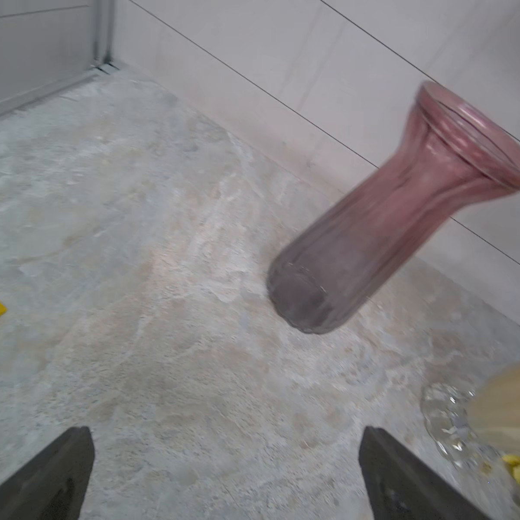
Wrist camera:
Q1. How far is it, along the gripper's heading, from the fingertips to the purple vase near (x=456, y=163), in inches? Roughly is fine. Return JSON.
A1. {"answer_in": 5}

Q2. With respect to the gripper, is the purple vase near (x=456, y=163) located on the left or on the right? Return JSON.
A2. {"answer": "right"}

